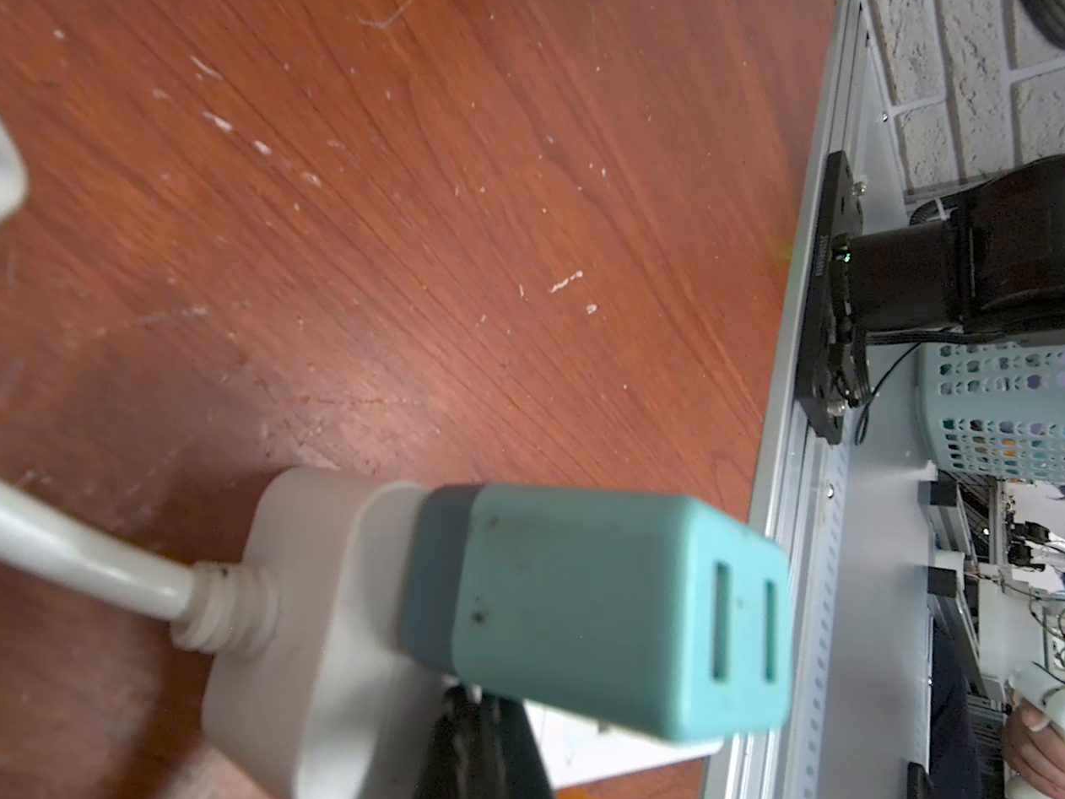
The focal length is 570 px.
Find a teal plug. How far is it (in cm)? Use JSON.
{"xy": [589, 611], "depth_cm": 6.7}
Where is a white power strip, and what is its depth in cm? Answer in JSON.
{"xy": [316, 647], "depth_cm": 8.1}
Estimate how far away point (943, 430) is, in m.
0.64
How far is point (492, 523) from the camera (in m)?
0.08
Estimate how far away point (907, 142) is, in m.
0.58
